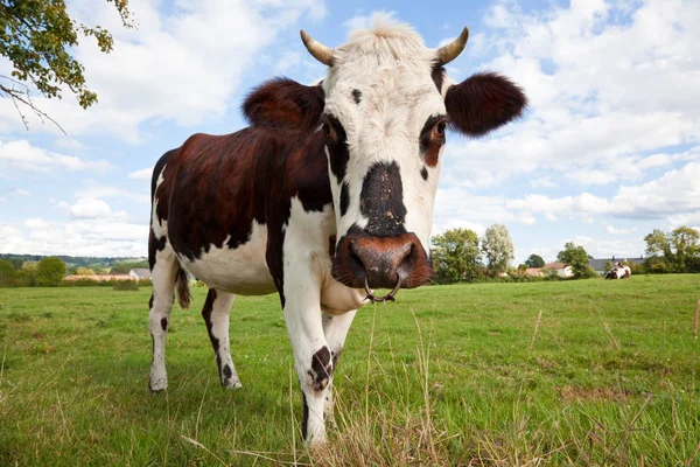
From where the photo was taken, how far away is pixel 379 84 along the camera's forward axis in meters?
3.02

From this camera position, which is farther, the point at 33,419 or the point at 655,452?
the point at 33,419

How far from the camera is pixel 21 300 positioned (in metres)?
26.7

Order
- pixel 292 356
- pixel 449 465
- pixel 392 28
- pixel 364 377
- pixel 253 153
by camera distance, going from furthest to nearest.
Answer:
pixel 292 356 → pixel 364 377 → pixel 253 153 → pixel 392 28 → pixel 449 465

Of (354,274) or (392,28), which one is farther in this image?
(392,28)

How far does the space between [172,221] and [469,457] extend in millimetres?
4470

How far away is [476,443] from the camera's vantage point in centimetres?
245

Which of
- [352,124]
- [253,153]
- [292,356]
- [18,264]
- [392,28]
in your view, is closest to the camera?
[352,124]

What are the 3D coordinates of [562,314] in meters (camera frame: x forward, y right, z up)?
(14.34, 6.10, -2.32)

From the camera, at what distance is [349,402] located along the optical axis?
483 cm

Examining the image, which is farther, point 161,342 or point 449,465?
point 161,342

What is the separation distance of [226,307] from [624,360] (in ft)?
19.8

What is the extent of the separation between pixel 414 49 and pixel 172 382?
5.16 meters

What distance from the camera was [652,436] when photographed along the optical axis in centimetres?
276

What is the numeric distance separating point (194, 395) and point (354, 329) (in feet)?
21.9

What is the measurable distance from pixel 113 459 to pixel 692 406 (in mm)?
3606

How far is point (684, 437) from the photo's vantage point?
277 cm

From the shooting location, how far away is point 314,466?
2.32 metres

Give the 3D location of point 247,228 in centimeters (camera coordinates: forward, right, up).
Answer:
(464, -95, 5)

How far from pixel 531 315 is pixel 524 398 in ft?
31.4

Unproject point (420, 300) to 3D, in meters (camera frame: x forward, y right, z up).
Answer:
(20.80, 2.93, -2.79)

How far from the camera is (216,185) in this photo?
511 cm

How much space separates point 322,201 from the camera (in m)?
3.55
